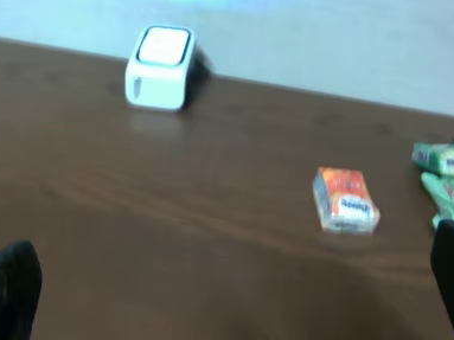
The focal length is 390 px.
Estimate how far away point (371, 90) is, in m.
0.635
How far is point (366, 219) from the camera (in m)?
0.387
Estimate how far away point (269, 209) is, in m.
0.420
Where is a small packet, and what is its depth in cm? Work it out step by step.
Position in the image: (349, 211)
Opposite edges: (315, 200), (371, 200)
Span in pixels = 371 - 315 = 56 px
Actual span ≈ 5.7 cm
Distance from the camera = focal length × actual span / span in pixels = 390 × 5.7 / 56 = 39.7 cm
